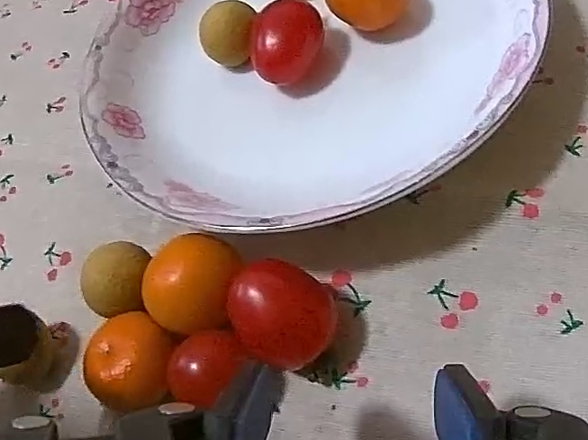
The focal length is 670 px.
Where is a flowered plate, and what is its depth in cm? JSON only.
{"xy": [216, 148], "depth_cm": 26.2}
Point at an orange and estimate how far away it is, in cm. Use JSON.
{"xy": [186, 278], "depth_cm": 21.3}
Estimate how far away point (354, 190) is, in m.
0.233
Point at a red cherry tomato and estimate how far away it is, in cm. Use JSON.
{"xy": [281, 310], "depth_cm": 20.2}
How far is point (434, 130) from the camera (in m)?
0.238
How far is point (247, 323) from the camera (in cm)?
20.4
